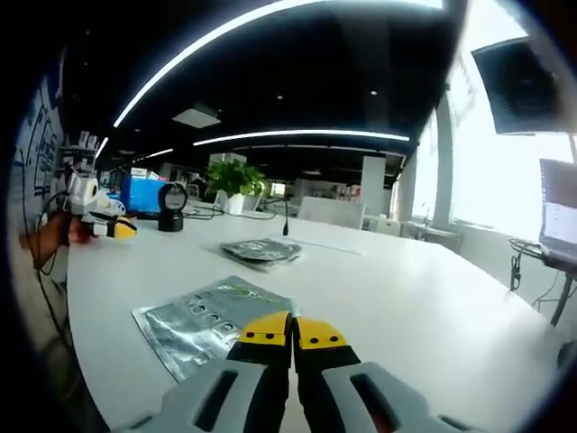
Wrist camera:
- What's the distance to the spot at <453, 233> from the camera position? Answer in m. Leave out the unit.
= 1.423
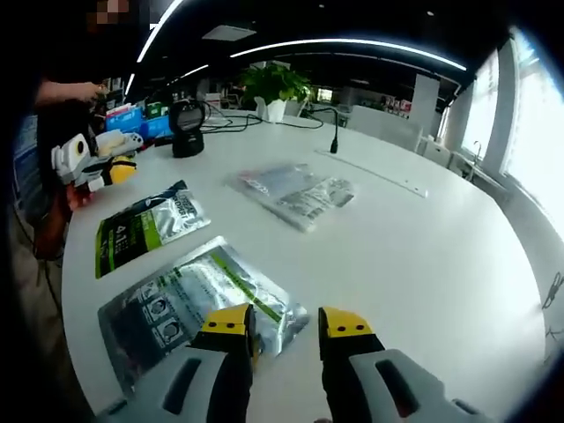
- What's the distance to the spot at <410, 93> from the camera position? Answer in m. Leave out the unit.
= 3.478
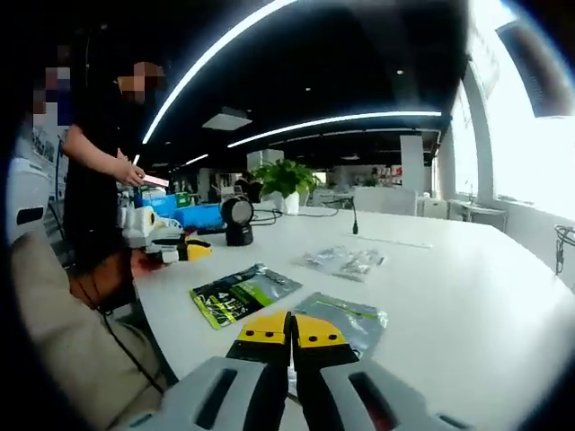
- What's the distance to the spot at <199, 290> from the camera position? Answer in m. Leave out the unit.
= 0.264
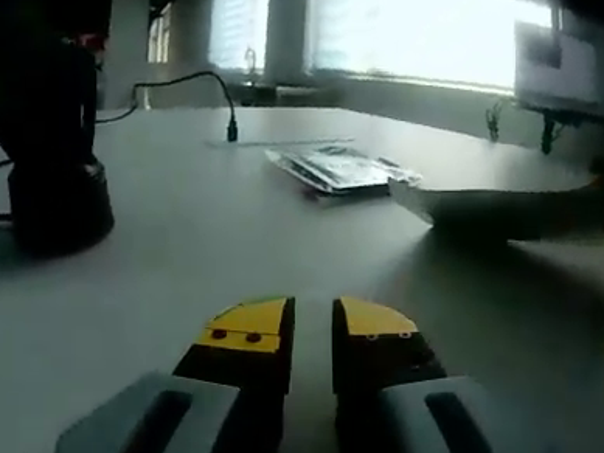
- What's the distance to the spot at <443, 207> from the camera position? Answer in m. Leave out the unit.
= 0.225
